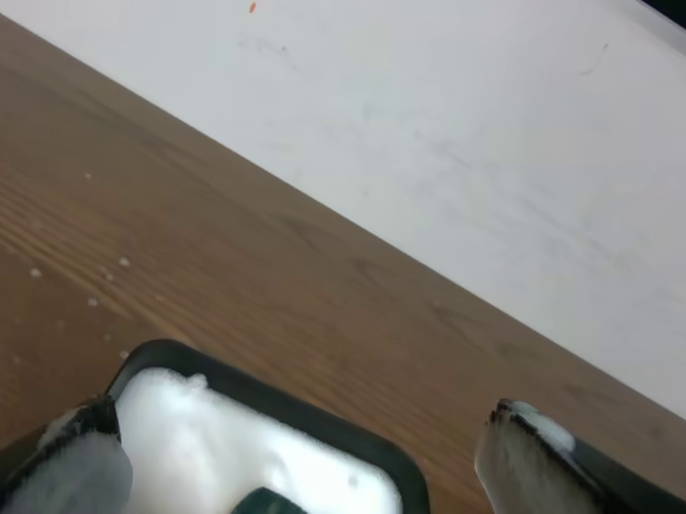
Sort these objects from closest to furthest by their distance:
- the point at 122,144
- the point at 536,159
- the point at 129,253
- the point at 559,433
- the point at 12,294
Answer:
1. the point at 559,433
2. the point at 12,294
3. the point at 129,253
4. the point at 122,144
5. the point at 536,159

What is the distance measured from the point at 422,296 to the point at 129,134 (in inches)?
14.84

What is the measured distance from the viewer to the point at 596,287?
0.625m

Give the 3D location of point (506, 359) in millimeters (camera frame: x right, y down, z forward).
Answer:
(189, 119, 555)

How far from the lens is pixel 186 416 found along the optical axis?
24.3 centimetres

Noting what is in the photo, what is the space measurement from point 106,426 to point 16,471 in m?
0.026

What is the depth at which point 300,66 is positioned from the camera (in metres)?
0.527

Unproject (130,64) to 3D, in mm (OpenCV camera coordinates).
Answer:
(-258, -234, 543)

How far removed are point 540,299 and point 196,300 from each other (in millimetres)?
476

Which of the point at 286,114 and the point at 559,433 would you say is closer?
the point at 559,433

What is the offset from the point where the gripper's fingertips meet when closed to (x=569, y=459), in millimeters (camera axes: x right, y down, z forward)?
(42, -4, -23)

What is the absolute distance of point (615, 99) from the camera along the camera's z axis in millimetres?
518

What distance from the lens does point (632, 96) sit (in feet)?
1.691

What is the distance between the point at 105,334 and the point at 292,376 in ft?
0.438

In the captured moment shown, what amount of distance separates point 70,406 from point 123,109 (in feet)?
1.276

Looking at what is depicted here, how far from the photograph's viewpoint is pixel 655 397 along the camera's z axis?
69.8 centimetres

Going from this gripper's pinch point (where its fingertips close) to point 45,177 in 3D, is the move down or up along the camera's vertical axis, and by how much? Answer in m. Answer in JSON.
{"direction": "up", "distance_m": 0.098}

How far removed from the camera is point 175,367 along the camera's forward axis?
0.257 m

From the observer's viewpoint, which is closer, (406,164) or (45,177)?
(45,177)

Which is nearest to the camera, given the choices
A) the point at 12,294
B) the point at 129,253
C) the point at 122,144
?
the point at 12,294

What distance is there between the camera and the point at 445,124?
0.545 metres

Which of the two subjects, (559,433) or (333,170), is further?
(333,170)

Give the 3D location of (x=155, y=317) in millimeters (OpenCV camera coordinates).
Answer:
(-130, 42, 312)

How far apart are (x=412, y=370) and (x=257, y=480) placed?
22.0 cm

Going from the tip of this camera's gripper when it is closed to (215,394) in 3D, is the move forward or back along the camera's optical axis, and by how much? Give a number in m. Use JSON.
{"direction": "forward", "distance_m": 0.168}

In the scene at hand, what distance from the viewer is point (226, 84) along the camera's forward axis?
1.782 ft

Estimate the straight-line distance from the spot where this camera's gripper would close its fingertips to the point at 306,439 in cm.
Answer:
19.8
